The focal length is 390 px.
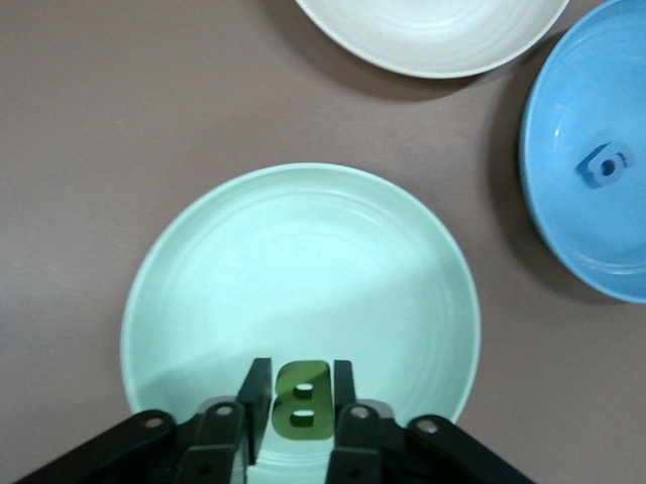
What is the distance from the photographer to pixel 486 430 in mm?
267

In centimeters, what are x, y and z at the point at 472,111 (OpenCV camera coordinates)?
(9.6, -8.9, 25.6)

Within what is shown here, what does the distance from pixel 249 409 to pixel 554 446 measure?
0.847ft

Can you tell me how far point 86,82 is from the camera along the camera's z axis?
217 millimetres

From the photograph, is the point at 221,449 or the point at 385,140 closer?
the point at 221,449

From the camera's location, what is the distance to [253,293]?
9.13 inches

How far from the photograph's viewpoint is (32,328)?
0.219 metres

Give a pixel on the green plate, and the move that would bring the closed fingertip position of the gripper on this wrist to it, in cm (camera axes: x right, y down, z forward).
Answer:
(303, 272), offset (-0.3, -4.6, 7.2)

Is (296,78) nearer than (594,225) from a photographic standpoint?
Yes

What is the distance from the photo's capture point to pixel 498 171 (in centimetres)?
26.0

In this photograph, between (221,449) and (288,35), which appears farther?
(288,35)

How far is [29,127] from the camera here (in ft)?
0.701

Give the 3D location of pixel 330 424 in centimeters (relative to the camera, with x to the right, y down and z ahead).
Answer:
(0.2, 7.0, 15.3)

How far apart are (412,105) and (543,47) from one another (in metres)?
0.104

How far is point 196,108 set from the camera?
22.7cm

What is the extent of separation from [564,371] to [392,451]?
228 millimetres

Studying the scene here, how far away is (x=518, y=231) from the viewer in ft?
0.867

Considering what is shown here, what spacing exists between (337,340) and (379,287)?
0.041 meters
